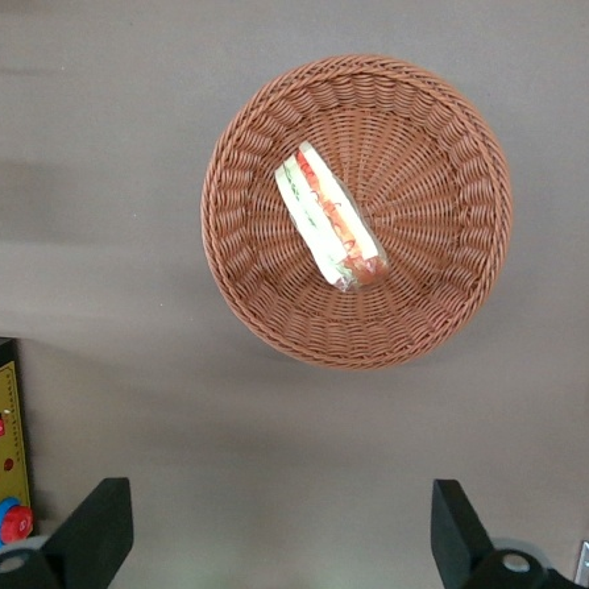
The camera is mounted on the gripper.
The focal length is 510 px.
how wide would u say the basket is
I need it in centimetres. Roughly is fine. Just the number. 29
Q: distance between the brown table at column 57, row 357 and the basket at column 451, row 283 (centimetres)? Roughly is fine. Just the number. 45
